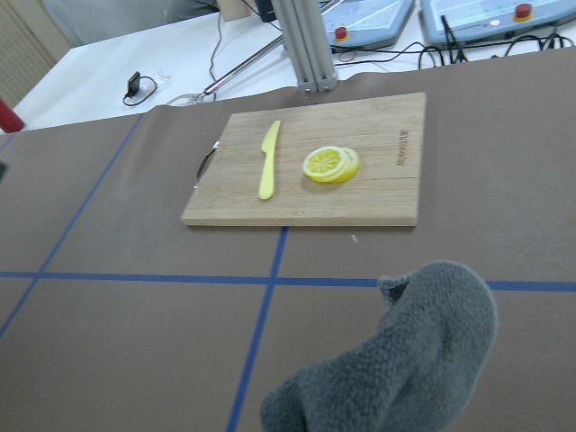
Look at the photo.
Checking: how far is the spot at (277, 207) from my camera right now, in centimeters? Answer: 55.8 centimeters
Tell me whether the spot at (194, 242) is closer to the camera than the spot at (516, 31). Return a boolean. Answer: true
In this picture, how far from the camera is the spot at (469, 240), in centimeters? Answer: 45.6 centimeters
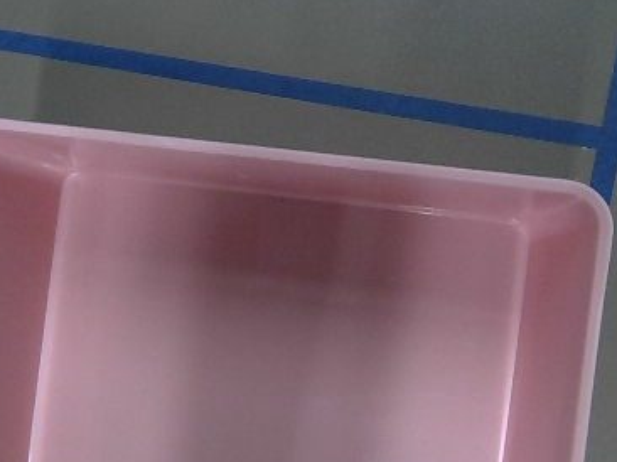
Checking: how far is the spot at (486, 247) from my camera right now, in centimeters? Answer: 35.3 centimeters
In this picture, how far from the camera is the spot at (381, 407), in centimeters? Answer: 35.8 centimeters
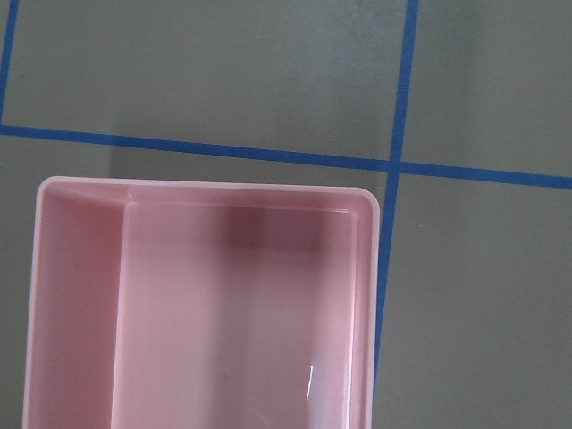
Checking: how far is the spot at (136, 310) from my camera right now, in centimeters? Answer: 39.5 centimeters
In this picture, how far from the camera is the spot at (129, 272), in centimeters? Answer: 39.7 centimeters
